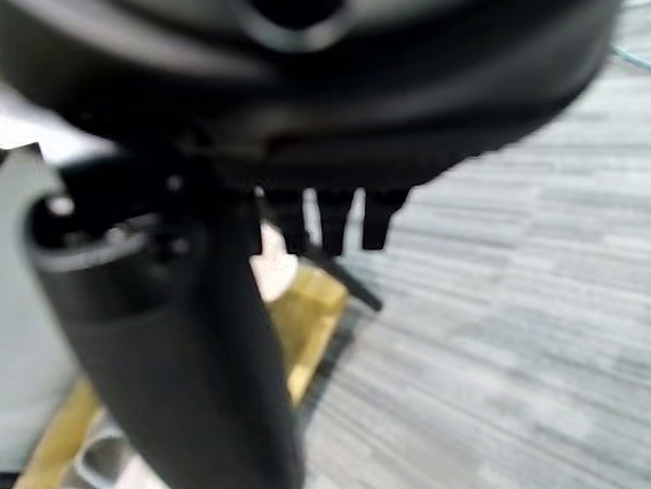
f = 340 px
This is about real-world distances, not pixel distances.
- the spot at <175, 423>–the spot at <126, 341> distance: 0.025 metres
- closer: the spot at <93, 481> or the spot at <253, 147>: the spot at <253, 147>
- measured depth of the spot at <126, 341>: 0.066 metres
